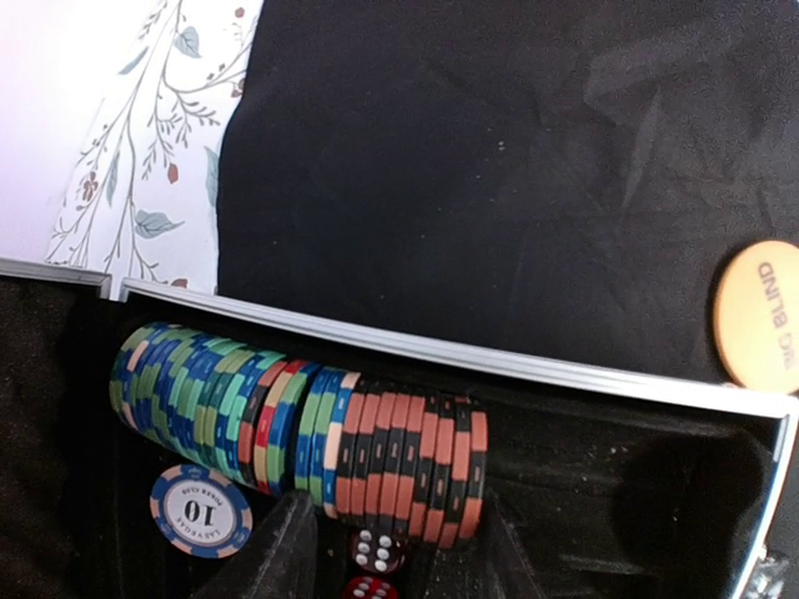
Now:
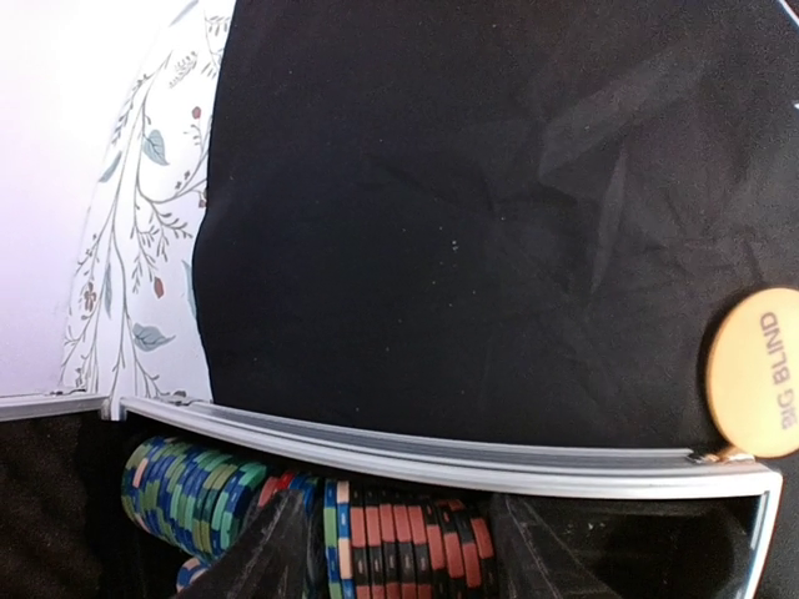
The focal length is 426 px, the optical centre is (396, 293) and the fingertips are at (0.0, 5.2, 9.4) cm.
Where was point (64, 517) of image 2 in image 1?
[36, 408]
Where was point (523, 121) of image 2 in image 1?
[573, 52]
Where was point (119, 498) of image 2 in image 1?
[106, 385]
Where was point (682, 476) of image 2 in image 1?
[705, 385]
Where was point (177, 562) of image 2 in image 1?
[154, 469]
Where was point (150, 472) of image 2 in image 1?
[150, 355]
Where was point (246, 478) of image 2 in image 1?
[265, 363]
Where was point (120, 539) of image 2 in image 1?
[95, 438]
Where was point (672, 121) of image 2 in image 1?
[701, 78]
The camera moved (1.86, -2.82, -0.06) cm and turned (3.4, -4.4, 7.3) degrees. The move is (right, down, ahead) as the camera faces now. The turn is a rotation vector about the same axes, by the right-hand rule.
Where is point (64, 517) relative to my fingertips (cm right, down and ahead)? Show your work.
In image 1: (36, 408)
Lens distortion: too large to triangulate
Depth by eye ~ 11.7 cm
Right of the camera ~ -13.2 cm
Down from the camera ~ 8.9 cm
Offset = (right, down, depth) - fingertips = (-13.2, 8.9, 11.7) - (0.0, 5.2, 9.4) = (-13.2, 3.7, 2.3) cm
Between the fingers? no
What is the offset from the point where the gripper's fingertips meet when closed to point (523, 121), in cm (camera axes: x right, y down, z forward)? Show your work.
In image 1: (573, 52)
Lens distortion: too large to triangulate
Depth by eye ~ 12.1 cm
Right of the camera ~ 4.0 cm
Down from the camera ~ -5.3 cm
Offset = (right, down, depth) - fingertips = (4.0, -5.3, 12.1) - (0.0, 5.2, 9.4) = (4.0, -10.5, 2.7) cm
Between the fingers? no
